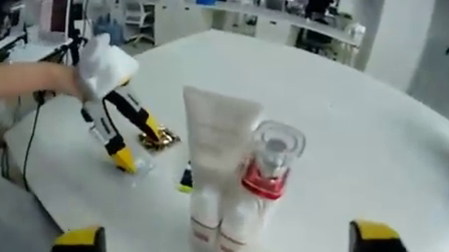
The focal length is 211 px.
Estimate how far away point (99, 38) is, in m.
0.211
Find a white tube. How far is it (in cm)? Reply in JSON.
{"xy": [215, 165], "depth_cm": 18.0}
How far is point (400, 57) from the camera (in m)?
1.838
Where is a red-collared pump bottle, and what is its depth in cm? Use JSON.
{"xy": [254, 187], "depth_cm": 16.5}
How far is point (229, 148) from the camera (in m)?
0.168
